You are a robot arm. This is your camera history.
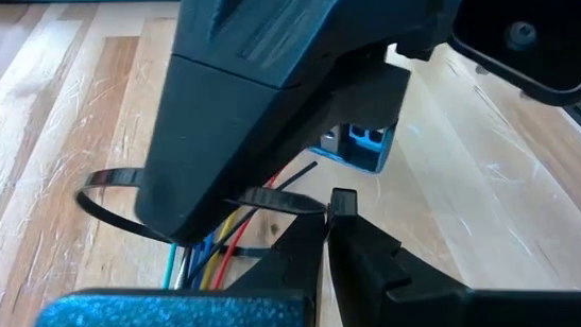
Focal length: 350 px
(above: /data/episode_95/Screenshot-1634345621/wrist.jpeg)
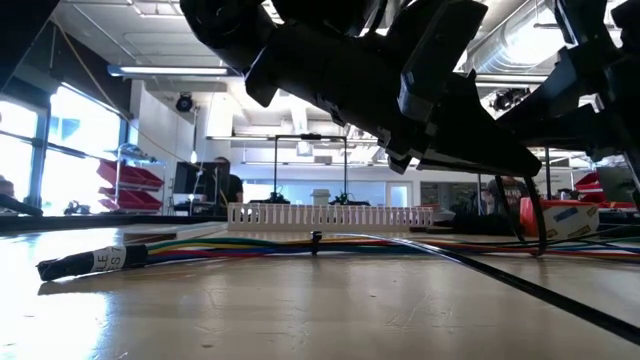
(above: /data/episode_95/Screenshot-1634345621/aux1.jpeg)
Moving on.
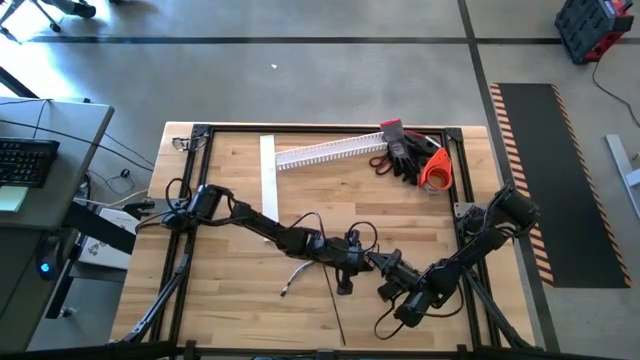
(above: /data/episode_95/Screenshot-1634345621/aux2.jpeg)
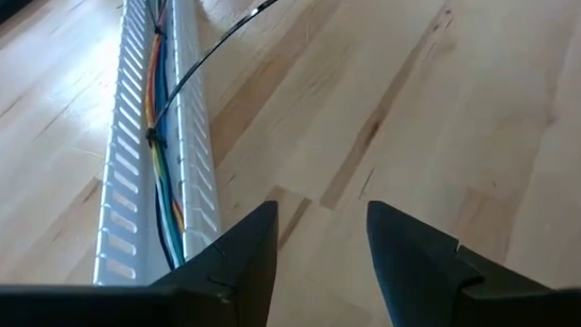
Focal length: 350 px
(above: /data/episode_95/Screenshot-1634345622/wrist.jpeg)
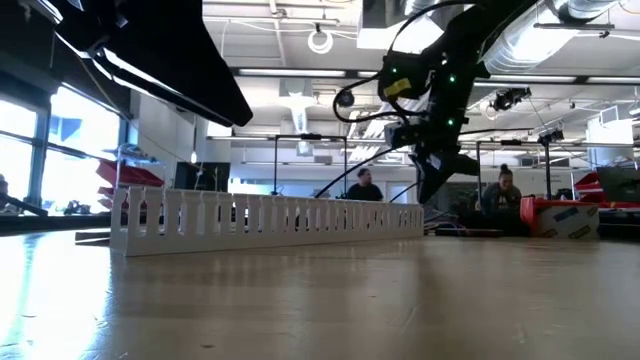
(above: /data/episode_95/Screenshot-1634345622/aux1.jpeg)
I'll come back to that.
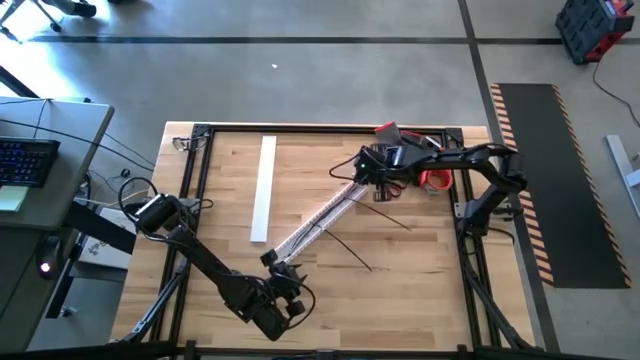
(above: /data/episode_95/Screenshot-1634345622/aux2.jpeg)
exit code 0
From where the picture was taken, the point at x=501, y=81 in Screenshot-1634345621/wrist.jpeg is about 28 cm away.
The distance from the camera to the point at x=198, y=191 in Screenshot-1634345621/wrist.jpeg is 7 cm.
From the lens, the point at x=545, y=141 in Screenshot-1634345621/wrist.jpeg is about 23 cm away.
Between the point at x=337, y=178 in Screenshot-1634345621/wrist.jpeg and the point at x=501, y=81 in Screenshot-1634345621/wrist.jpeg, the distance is 18 cm.
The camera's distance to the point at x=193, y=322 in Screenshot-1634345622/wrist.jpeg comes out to 4 cm.
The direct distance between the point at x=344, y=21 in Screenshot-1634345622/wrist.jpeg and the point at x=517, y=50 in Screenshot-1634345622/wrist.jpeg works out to 13 cm.
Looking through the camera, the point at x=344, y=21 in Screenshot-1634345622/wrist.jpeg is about 30 cm away.
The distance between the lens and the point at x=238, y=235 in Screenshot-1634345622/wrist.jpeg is 8 cm.
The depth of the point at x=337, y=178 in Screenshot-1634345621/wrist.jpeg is 20 cm.
